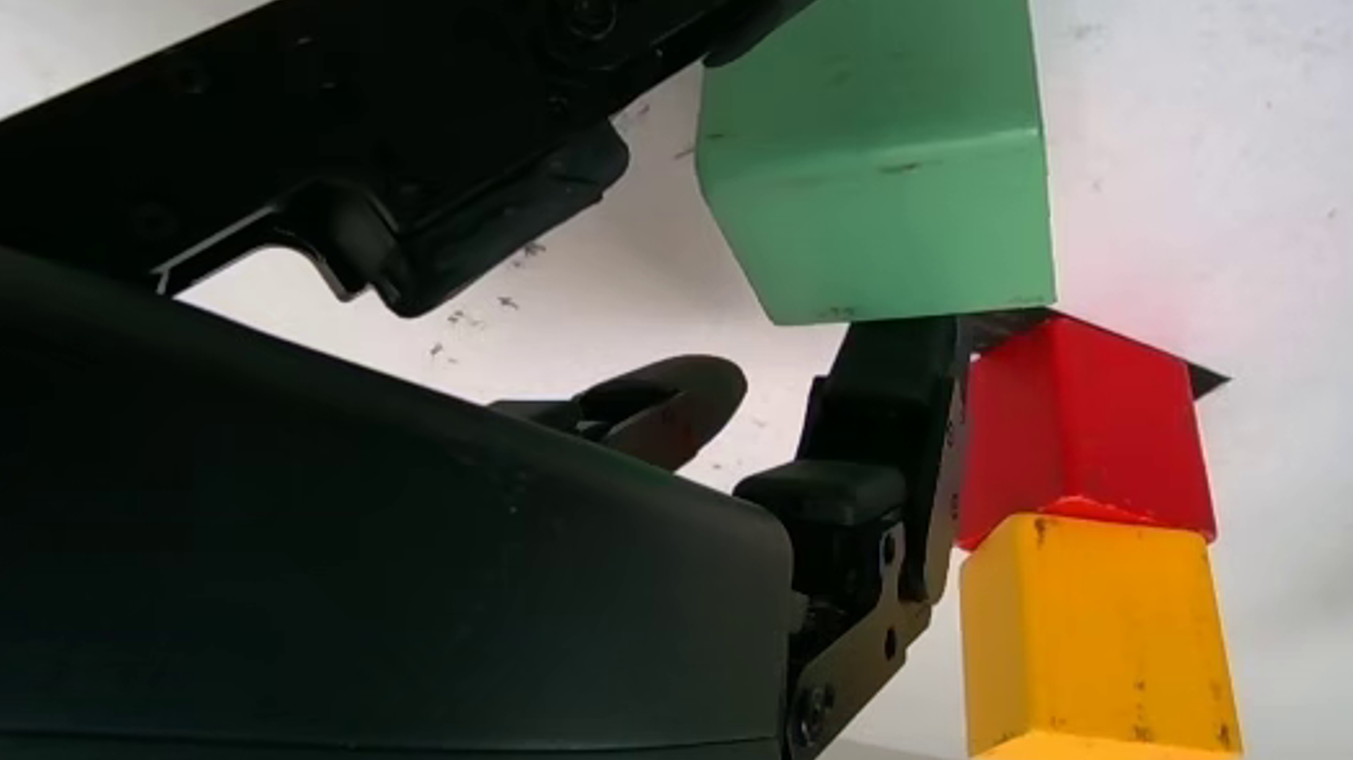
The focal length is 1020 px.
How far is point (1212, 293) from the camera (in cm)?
24.2
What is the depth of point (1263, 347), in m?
0.260
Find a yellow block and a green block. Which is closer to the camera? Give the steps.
Yellow block: at (1090, 619), depth ≈ 22.4 cm
Green block: at (873, 156), depth ≈ 13.4 cm
Comparison: 13.4 < 22.4
Closer to the camera: green block
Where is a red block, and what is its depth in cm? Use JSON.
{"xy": [1080, 412], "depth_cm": 24.1}
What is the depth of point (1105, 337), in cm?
25.8
